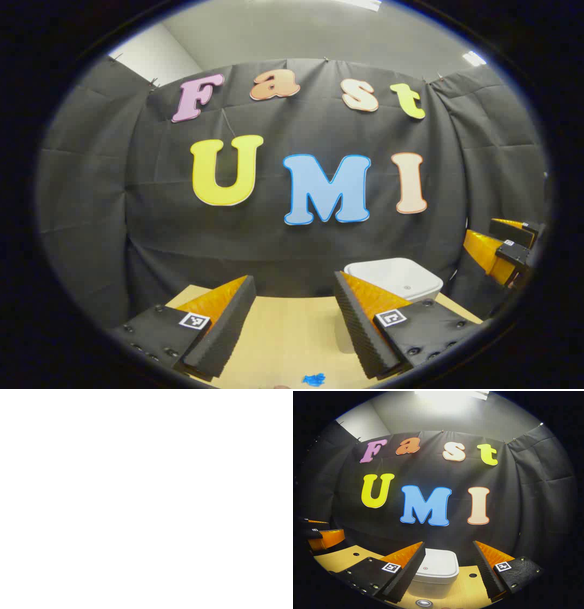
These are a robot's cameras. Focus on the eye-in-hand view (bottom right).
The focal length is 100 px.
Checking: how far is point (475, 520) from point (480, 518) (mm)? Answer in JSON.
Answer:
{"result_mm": 38}
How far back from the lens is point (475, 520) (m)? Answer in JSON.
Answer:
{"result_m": 0.614}
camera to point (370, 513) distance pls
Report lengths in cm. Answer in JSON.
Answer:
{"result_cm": 59.6}
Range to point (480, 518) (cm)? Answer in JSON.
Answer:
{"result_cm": 61.5}
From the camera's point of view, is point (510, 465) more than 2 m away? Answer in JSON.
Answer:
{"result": false}
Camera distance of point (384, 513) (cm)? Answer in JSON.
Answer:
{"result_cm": 60.8}
